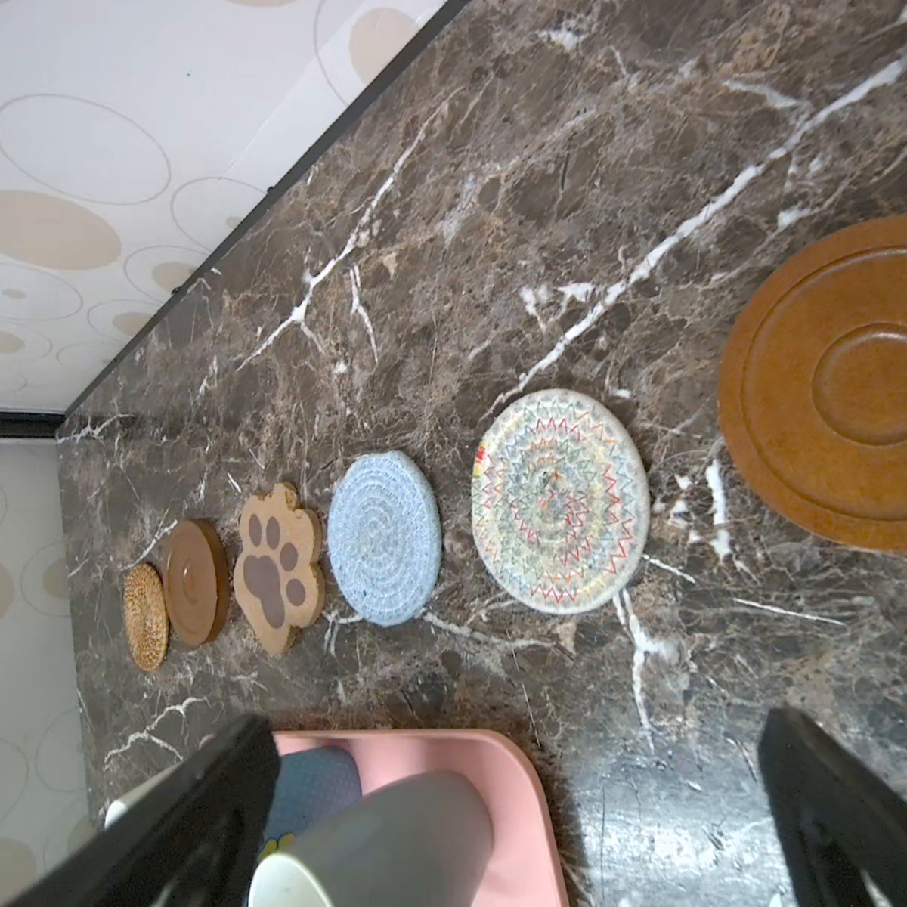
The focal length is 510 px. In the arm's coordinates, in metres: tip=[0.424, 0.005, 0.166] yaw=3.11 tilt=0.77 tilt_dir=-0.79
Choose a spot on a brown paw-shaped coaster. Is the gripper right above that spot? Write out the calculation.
Brown paw-shaped coaster: pixel (280, 580)
Spot straight below the gripper: (716, 583)
Error right in the picture ≈ -0.323 m
Error up in the picture ≈ -0.035 m
Picture right, in the arm's axes = (cos(yaw), sin(yaw)) = (cos(3.11), sin(3.11)) = (-1.000, 0.032)
Picture up, in the arm's axes = (-sin(yaw), cos(yaw)) = (-0.032, -1.000)
Move = error right · picture right + error up · picture up = -0.323 · (-1.000, 0.032) + (-0.035) · (-0.032, -1.000) = (0.324, 0.025) m
Goal = tip + move = (0.424, 0.005) + (0.324, 0.025) = (0.748, 0.030) m
Distance to move = √(0.324² + 0.025²) = 0.325 m
Lined up (within 0.02 m)? 0.325 ≥ 0.02, so no
